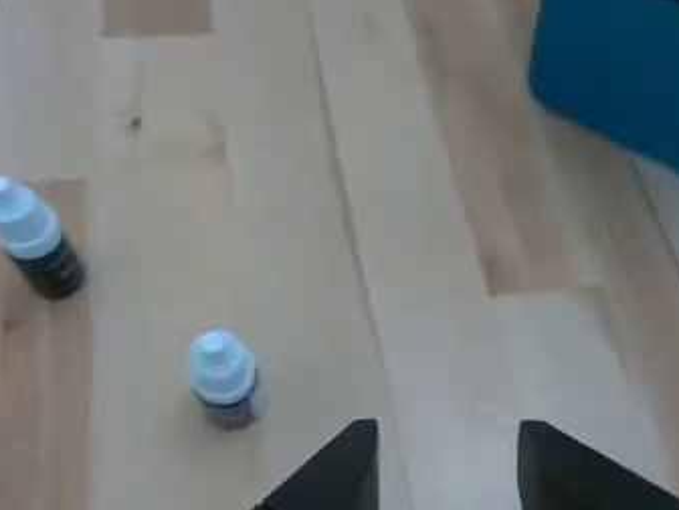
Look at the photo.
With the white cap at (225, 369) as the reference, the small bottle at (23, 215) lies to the left in the picture.
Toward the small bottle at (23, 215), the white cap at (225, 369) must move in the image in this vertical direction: up.
